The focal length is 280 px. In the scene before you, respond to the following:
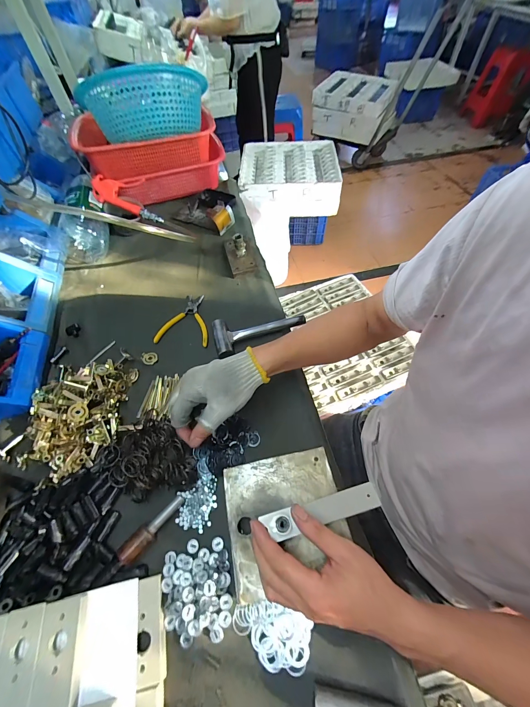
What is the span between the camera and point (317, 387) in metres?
0.90

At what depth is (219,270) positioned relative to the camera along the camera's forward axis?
63.5cm

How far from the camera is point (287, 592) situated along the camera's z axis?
28.2cm

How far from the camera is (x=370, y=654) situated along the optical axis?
305 millimetres

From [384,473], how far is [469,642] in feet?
0.77

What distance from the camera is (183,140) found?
0.69 m

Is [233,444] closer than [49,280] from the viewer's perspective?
Yes

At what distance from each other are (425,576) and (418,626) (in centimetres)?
21.1

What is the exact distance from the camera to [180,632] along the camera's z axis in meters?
0.32

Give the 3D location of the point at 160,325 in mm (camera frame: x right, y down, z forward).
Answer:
(-213, -58, 564)

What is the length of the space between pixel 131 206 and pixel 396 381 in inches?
36.69

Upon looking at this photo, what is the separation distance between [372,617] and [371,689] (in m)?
0.10

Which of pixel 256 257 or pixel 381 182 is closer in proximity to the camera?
pixel 256 257

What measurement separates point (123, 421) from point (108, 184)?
594 millimetres

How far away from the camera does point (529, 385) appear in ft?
0.71

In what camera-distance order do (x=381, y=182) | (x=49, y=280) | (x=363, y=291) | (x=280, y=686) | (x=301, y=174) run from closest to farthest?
(x=280, y=686) < (x=49, y=280) < (x=363, y=291) < (x=301, y=174) < (x=381, y=182)

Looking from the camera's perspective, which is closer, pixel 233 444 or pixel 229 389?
pixel 229 389

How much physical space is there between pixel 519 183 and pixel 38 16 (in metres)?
1.36

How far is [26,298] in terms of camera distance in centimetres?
59.7

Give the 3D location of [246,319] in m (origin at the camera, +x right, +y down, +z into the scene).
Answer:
(-0.036, -0.066, 0.542)

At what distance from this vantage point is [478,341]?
0.26 meters

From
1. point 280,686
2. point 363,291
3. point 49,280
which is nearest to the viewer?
point 280,686

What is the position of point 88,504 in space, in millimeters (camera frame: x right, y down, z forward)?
(-247, 211, 389)
